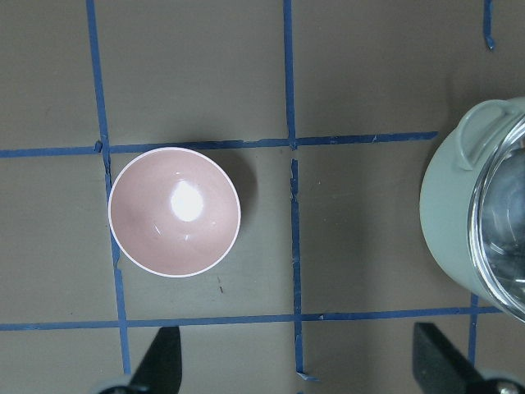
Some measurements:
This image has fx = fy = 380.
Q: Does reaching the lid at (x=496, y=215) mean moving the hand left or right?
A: right
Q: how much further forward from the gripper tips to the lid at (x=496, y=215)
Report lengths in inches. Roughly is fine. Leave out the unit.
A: 12
